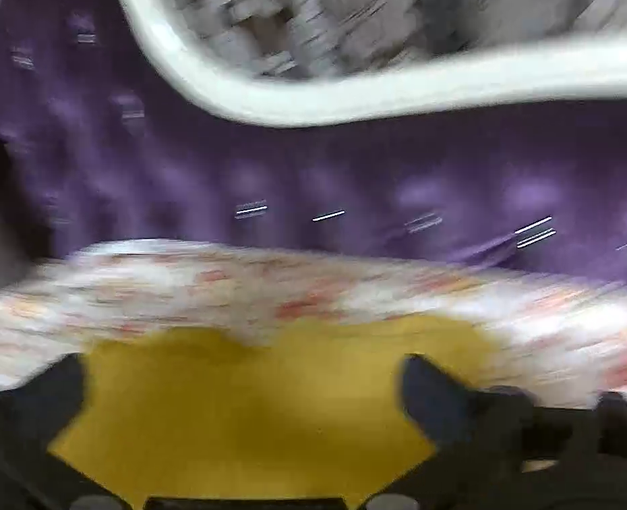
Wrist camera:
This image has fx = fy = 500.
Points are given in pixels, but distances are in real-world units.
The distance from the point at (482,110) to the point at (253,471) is 297 mm.
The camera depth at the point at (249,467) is 239 mm.
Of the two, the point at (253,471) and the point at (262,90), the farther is the point at (262,90).
